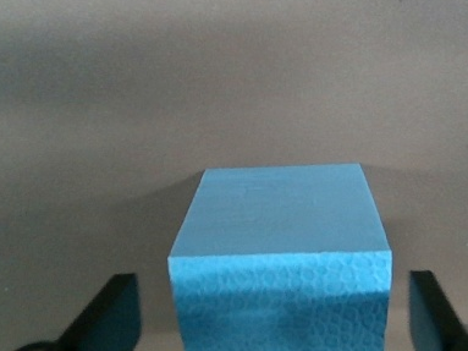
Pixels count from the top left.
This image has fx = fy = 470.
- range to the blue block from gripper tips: 48 mm
